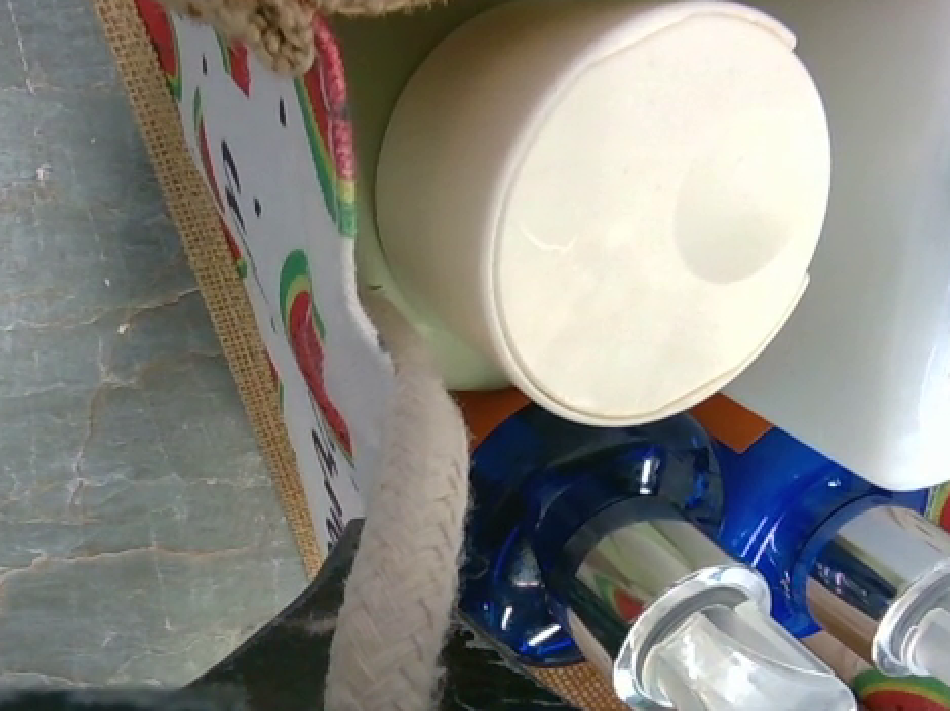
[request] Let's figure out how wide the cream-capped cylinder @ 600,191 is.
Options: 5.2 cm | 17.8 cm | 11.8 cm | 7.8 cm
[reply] 5.2 cm
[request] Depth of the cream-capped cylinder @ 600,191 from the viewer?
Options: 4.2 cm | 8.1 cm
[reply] 8.1 cm
